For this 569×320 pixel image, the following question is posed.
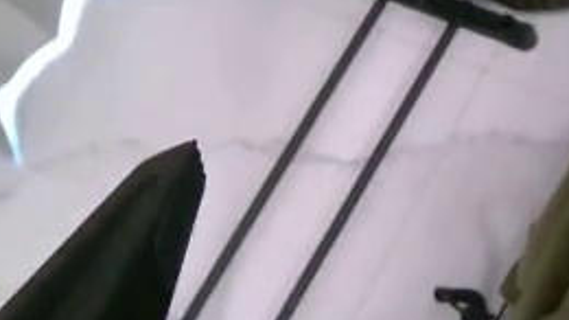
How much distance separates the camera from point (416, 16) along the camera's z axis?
48.56 inches

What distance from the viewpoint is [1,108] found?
146.6 centimetres

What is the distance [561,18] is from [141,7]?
0.802 meters

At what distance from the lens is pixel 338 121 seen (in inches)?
48.01

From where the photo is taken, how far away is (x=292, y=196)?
3.942ft

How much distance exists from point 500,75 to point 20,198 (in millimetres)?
896

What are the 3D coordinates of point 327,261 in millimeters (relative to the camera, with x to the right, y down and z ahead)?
(73, 164, 1140)

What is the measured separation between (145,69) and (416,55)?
522 mm

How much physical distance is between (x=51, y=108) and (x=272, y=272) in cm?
57.6

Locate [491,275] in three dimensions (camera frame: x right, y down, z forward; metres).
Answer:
(0.312, 0.174, 1.032)

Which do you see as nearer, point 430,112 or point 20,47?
point 430,112

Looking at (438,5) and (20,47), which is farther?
(20,47)

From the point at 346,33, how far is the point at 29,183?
2.126 feet

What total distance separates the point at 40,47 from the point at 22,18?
71mm

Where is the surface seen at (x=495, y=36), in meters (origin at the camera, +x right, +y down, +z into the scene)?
(0.355, -0.207, 1.156)

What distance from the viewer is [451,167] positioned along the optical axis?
1115mm

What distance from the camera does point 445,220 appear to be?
1091 mm

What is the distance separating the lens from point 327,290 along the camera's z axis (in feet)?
3.685

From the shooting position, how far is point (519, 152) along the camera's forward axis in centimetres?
108.3

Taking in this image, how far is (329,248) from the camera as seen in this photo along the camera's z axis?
1.144 m
